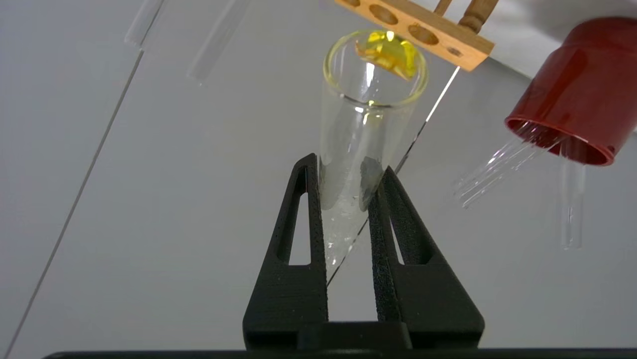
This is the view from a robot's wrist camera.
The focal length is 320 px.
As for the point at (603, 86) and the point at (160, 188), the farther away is the point at (160, 188).
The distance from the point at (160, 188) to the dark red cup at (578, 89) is five hundred eight millimetres.
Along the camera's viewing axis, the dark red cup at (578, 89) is two hundred thirty-three millimetres out.
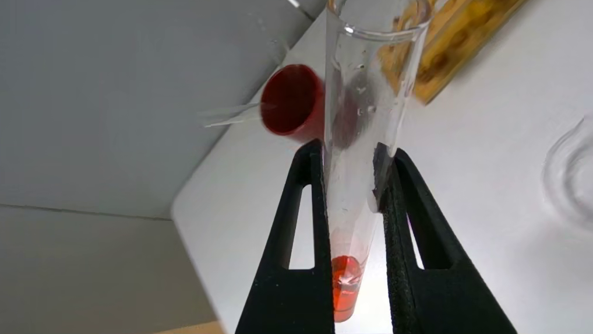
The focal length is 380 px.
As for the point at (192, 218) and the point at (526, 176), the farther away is the point at (192, 218).
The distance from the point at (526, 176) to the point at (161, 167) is four hundred eighty-seven millimetres.
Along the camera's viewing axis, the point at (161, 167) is five hundred eighty-five millimetres out.
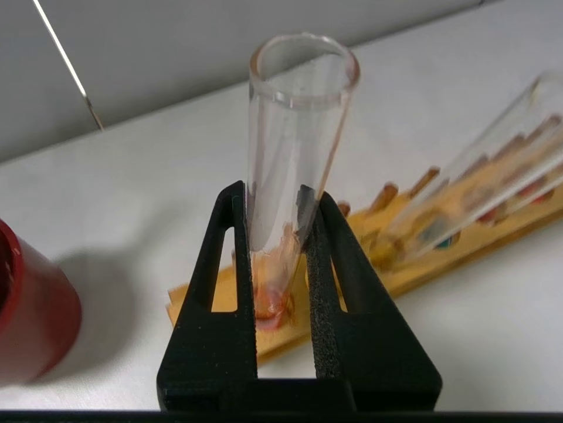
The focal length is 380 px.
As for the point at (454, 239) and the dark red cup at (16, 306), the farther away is the point at (454, 239).
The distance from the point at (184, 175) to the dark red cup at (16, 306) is one hundred fifty-six millimetres.
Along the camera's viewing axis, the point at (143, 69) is two hundred eighty-two millimetres out.
